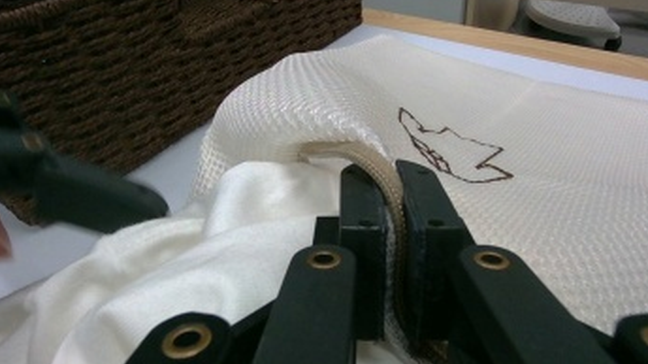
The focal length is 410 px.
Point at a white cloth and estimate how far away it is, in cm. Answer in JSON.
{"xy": [592, 182], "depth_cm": 24.0}
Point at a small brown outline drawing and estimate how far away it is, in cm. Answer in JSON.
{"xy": [428, 153], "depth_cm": 26.6}
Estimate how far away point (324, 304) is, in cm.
5.9
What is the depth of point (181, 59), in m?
0.298
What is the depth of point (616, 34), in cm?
151.6
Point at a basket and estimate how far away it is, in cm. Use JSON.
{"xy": [119, 31], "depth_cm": 25.7}
